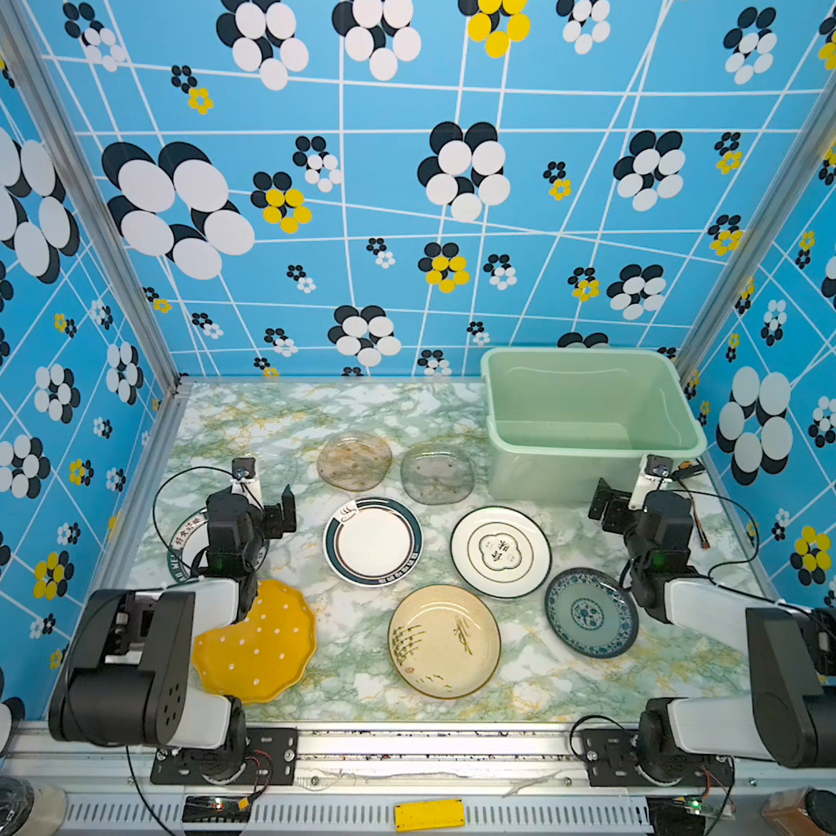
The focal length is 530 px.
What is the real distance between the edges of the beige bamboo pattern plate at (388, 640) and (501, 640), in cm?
17.9
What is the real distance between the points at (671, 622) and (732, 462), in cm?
57.0
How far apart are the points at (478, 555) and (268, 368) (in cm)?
65.4
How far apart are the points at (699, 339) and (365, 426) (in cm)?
74.3
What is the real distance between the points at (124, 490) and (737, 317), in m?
1.287
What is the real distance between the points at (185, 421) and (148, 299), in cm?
26.4
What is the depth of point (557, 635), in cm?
85.0
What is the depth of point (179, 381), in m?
1.254
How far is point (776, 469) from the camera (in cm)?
95.5
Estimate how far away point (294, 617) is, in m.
0.874
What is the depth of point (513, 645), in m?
0.854
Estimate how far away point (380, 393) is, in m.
1.205
